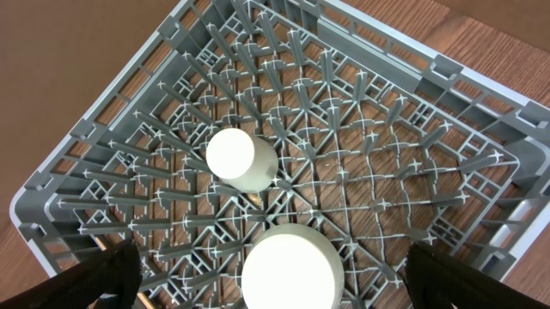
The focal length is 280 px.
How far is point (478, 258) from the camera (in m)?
0.283
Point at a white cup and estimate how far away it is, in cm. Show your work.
Pixel: (241, 155)
Edges: (229, 184), (253, 135)
Size in pixels = sqrt((253 - 229)^2 + (184 - 135)^2) = 55 px
Actual size: about 6.1 cm
Depth = focal length * actual size / size in pixels = 280 * 6.1 / 55 = 31.1 cm
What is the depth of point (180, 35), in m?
0.416
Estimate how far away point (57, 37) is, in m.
0.383
